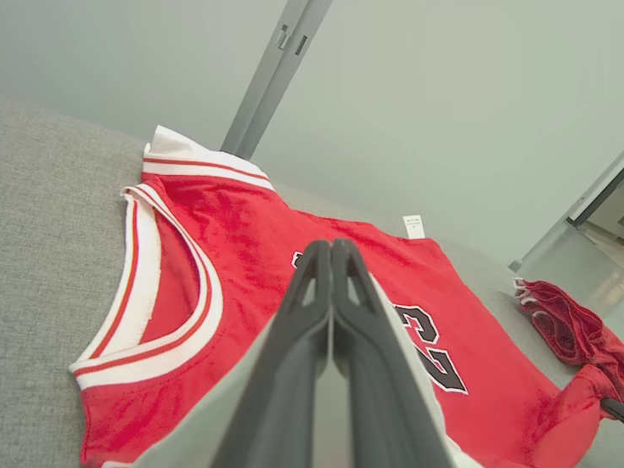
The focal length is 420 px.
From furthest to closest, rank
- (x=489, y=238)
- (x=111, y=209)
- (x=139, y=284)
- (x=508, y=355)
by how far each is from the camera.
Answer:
(x=489, y=238)
(x=508, y=355)
(x=111, y=209)
(x=139, y=284)

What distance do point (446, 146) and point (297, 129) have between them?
372 millimetres

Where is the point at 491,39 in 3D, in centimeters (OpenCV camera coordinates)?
(37.1, -40.0, 83.4)

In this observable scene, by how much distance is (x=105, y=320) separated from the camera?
232mm

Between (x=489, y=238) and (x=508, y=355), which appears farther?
(x=489, y=238)

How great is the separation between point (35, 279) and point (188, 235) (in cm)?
10.6

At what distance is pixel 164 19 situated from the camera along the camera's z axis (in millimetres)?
636

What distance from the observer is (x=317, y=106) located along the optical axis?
2.670ft

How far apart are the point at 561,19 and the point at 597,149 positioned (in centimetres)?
44.3

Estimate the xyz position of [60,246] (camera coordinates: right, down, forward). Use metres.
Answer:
(-0.156, 0.008, 0.257)

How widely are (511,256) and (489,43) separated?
28.39 inches

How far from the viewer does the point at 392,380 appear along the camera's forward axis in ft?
0.219

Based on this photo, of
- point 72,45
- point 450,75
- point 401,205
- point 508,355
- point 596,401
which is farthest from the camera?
point 401,205

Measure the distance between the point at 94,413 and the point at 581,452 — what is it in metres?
0.336

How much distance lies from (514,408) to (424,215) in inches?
29.91

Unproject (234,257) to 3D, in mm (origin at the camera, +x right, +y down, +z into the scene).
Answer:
(-60, 18, 326)

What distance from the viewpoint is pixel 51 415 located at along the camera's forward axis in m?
0.185

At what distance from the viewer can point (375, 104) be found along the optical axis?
0.848 metres

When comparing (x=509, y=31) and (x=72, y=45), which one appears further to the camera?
(x=509, y=31)

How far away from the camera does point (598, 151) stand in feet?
3.730

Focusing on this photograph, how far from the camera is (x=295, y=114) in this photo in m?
0.810

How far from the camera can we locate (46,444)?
17.6 centimetres
